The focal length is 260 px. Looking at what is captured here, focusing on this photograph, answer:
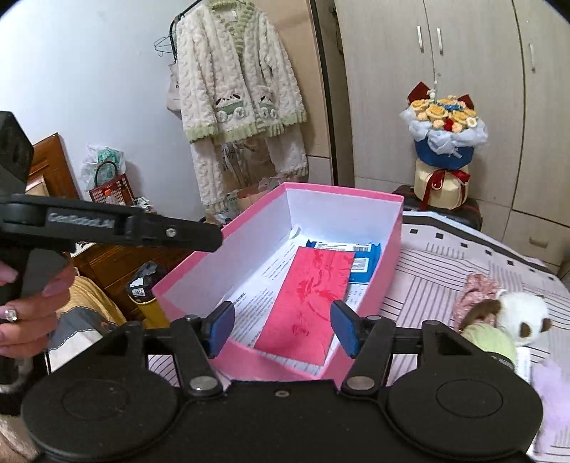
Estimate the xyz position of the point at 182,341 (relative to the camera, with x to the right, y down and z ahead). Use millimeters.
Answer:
(-31, 29, 75)

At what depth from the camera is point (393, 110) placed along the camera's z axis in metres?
0.84

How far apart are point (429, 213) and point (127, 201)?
1.25 m

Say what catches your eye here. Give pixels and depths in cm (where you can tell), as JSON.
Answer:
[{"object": "white-and-brown plush toy", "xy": [517, 317]}, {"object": "yarn-flower bouquet", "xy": [444, 142], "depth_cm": 57.4}, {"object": "blue packet", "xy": [360, 256], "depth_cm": 38.3}, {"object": "striped sheet", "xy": [463, 256], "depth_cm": 38.4}, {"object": "open pink box", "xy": [271, 367], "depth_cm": 18.4}, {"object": "red envelope", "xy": [314, 299], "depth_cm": 34.1}]

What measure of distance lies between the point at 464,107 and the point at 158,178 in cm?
153.7

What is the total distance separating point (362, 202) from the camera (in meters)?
0.38

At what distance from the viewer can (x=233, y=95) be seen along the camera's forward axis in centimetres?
90.8

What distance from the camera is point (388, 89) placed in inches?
31.69

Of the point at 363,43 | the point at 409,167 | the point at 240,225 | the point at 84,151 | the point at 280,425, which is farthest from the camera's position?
the point at 84,151

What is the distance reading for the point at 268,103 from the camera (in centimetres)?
103.8

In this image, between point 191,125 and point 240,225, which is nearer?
point 240,225

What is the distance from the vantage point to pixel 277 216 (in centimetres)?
44.4

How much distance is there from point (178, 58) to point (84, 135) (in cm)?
69.3

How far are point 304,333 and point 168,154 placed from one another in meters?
1.48

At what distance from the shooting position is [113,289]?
1.08 meters

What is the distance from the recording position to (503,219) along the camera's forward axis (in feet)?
2.53

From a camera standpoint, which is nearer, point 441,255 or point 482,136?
point 441,255

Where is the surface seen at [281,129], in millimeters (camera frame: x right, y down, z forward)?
(3, -538, 1127)
